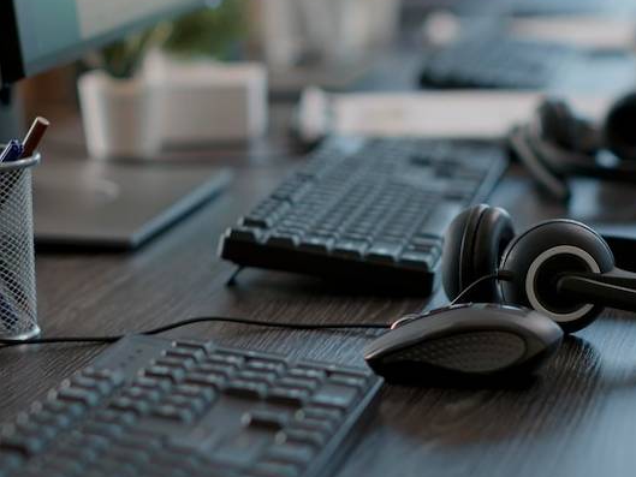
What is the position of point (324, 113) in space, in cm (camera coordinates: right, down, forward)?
(1, -15, 154)

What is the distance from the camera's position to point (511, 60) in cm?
186

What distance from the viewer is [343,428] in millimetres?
687

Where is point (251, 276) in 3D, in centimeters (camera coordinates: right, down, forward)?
(-5, 3, 102)

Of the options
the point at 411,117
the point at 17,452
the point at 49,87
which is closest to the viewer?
the point at 17,452

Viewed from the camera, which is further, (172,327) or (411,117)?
(411,117)

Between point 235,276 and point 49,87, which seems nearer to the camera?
point 235,276

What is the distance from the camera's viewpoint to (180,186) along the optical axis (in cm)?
128

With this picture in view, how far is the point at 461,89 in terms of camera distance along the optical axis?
1.76 meters

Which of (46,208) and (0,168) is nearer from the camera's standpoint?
(0,168)

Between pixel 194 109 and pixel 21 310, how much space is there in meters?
0.69

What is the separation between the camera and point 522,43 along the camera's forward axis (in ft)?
6.46

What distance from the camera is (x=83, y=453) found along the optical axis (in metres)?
0.63

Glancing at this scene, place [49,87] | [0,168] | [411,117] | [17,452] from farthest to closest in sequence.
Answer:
[49,87]
[411,117]
[0,168]
[17,452]

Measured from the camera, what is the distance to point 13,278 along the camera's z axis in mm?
871

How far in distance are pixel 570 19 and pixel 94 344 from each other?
162 centimetres

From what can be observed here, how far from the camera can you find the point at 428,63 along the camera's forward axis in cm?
184

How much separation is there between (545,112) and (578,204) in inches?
6.0

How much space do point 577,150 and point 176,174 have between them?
40 cm

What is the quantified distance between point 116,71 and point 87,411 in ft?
2.70

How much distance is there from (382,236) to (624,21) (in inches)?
55.7

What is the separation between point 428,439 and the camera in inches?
28.0

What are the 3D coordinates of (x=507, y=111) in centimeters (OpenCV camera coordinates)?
(22, -15, 157)
